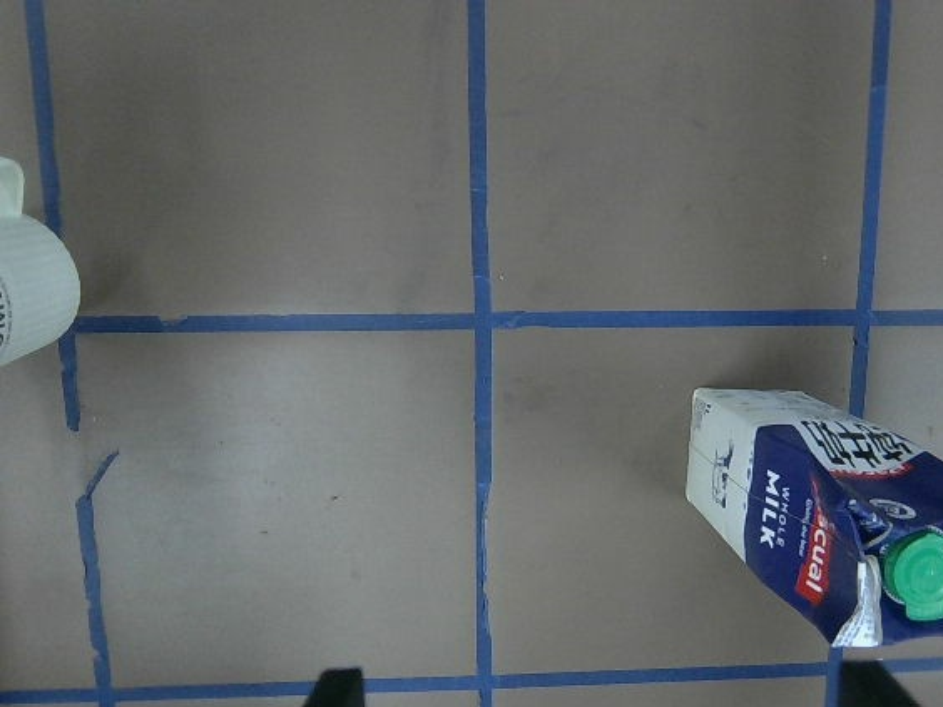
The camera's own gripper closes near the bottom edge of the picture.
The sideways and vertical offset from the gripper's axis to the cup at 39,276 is 26.5 cm left and 10.0 cm up.
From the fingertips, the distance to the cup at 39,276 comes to 37.2 cm.
